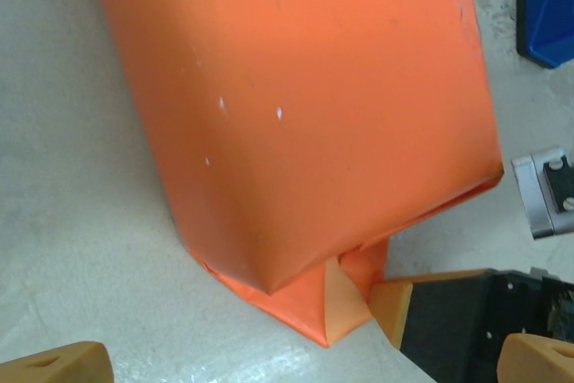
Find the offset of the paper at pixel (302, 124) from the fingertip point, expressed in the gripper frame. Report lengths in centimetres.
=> right by 0.0, up by 4.2 and forward by 5.5
